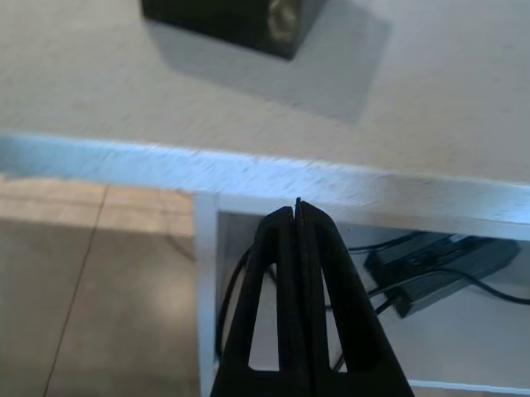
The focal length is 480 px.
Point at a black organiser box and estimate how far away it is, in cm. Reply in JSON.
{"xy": [252, 9], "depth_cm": 32.8}
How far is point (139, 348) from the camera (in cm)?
114.8
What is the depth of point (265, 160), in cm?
29.1
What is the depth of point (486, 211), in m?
0.314
